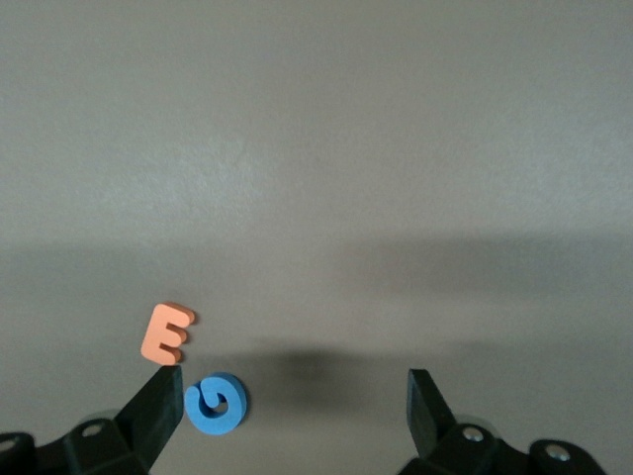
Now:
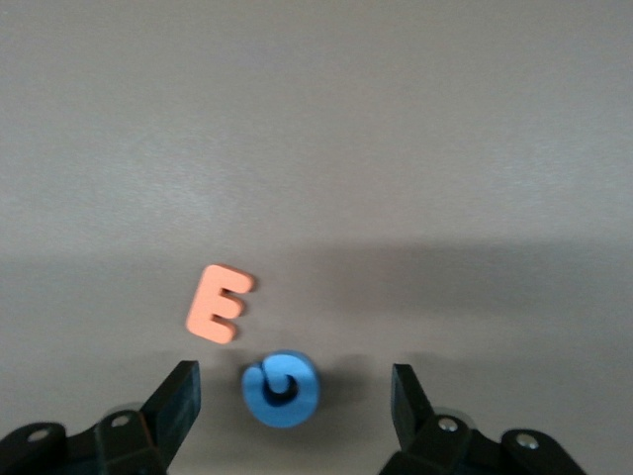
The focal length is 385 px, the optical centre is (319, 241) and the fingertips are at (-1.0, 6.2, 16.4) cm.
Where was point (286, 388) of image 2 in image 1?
[217, 403]
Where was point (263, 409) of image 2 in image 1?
[200, 419]
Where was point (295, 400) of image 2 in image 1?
[225, 413]
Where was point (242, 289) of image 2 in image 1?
[185, 323]
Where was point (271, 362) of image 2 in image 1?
[206, 383]
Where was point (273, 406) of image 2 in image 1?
[208, 417]
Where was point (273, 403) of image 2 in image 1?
[208, 415]
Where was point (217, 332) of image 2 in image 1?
[165, 357]
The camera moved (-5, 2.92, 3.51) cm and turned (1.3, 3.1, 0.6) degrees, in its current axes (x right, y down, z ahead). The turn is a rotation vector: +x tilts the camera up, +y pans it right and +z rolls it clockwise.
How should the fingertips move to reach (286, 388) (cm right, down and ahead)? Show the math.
Match in image 1: (217, 403)
Lens distortion: small
With the camera's turn undone = (217, 403) rotated by (-1.3, -3.1, -0.6) degrees = (195, 417)
Disparity in x = 195 - 286 = -91 px
Pixels from centre = 195 - 319 = -124 px
Depth = (focal length · move right - pixels from centre · move ahead) / disparity = (385 · (-5) - (-124) · 3.51) / (-91) = (-1925 - (-435.24)) / (-91) = -1489.76 / (-91) = 16.4 cm
Right of the camera = (x - centre x) · depth / focal length = (286 - 319) · 16.4 / 385 = -1.4 cm
Down from the camera = (y - centre y) · depth / focal length = (388 - 241) · 16.4 / 385 = 6.3 cm
Offset = (right, down, depth) - fingertips = (-1.4, 6.3, 16.4) - (-1.0, 6.2, 16.4) = (-0.4, 0.1, 0.0) cm
Between the fingers? yes
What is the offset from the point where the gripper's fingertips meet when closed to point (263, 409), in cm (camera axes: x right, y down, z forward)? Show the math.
Match in image 1: (200, 419)
Lens distortion: small
With the camera's turn undone = (200, 419) rotated by (-1.3, -3.1, -0.6) degrees = (177, 435)
Disparity in x = 177 - 263 = -86 px
Pixels from centre = 177 - 319 = -142 px
Depth = (focal length · move right - pixels from centre · move ahead) / disparity = (385 · (-5) - (-142) · 3.51) / (-86) = (-1925 - (-498.42)) / (-86) = -1426.58 / (-86) = 16.6 cm
Right of the camera = (x - centre x) · depth / focal length = (263 - 319) · 16.6 / 385 = -2.4 cm
Down from the camera = (y - centre y) · depth / focal length = (409 - 241) · 16.6 / 385 = 7.2 cm
Offset = (right, down, depth) - fingertips = (-2.4, 7.2, 16.6) - (-1.0, 6.2, 16.4) = (-1.4, 1.0, 0.2) cm
Between the fingers? yes
